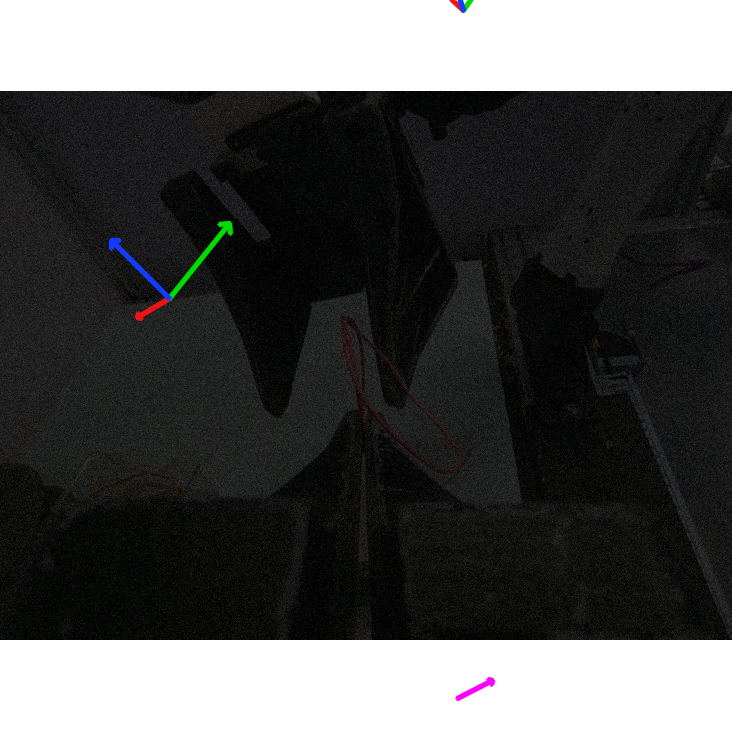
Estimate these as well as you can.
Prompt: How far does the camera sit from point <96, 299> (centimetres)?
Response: 85.1

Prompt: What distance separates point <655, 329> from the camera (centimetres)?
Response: 58.0

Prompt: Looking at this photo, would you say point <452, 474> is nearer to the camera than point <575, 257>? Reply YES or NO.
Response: NO

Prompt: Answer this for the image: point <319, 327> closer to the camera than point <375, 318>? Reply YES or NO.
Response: NO

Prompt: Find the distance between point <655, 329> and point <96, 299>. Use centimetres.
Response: 94.3

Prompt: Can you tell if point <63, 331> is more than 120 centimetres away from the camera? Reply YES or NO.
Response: NO

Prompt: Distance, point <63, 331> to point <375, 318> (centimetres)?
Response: 78.8

